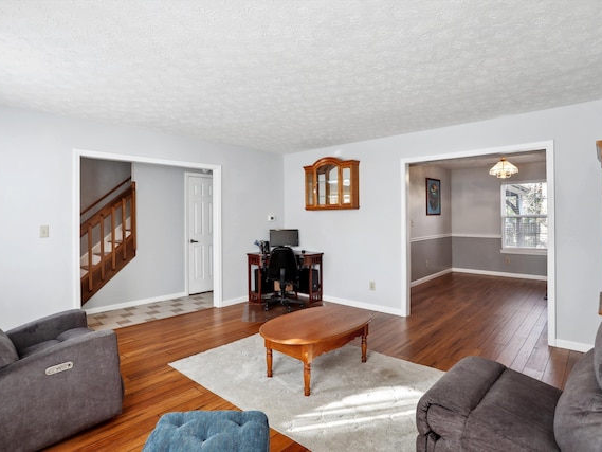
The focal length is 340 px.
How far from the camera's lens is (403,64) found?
95.0 inches

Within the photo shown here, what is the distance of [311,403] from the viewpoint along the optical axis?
2390 mm

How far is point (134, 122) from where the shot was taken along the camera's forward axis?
375 cm

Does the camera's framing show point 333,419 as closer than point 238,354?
Yes

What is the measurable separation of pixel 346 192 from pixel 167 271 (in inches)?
123

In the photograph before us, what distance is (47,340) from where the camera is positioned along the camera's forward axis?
2.44m

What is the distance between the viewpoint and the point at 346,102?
320cm

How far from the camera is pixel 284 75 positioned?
2.56 metres

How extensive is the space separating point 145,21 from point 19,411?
2186mm

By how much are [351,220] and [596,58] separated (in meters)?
3.15

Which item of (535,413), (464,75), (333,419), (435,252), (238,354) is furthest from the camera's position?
(435,252)

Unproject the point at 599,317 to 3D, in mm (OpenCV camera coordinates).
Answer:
(2831, 865, 3322)

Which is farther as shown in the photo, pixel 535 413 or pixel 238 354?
pixel 238 354

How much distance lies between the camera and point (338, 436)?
204 centimetres

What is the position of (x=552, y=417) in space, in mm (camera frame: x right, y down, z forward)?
(1053, 802, 1459)

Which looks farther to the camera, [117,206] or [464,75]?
[117,206]

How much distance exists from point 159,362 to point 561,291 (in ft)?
13.0

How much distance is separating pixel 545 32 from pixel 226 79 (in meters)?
2.08

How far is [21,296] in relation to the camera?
3.26m

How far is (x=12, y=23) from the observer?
5.92 feet

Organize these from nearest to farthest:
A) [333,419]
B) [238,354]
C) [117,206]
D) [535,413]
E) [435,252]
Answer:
[535,413], [333,419], [238,354], [117,206], [435,252]

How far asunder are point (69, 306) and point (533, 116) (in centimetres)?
526

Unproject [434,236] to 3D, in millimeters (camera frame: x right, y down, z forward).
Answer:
(2855, 228, 7399)
